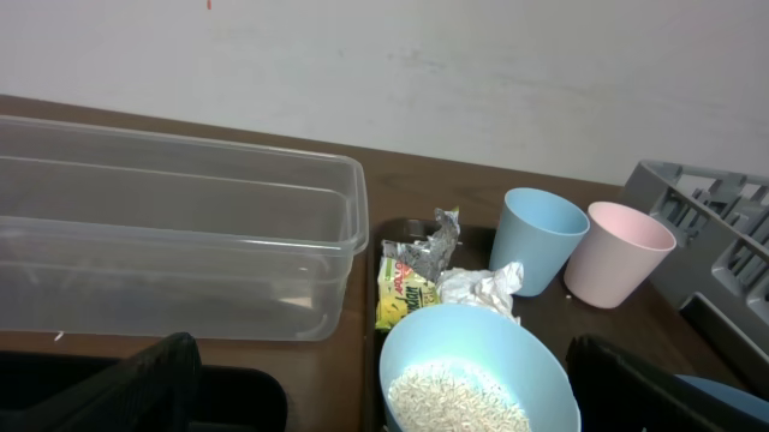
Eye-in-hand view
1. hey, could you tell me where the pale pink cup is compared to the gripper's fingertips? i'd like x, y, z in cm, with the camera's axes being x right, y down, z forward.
(20.4, 1.7, 24.9)
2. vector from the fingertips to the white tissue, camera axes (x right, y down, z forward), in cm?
(8.1, 2.7, 23.6)
